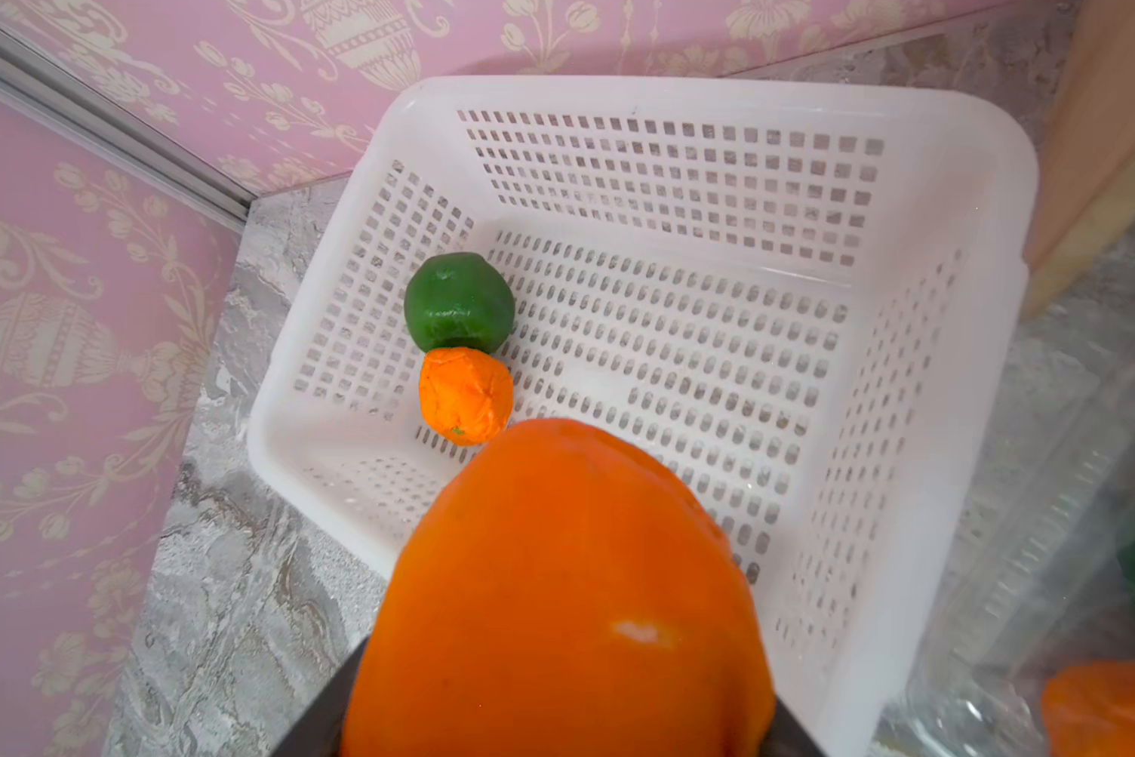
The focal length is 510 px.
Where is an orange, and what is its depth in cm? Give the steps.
Location: (558, 619)
Edge pixels: (375, 626), (759, 626)
Span in pixels = 759 − 375 = 384 px
Real span ≈ 5.6 cm
Distance = focal length × real span / span in pixels = 510 × 5.6 / 384 = 7.4 cm
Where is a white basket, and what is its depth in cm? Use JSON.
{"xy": [676, 94], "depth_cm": 25.3}
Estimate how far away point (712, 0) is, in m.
0.329
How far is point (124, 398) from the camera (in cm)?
54.1
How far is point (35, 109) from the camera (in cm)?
47.3
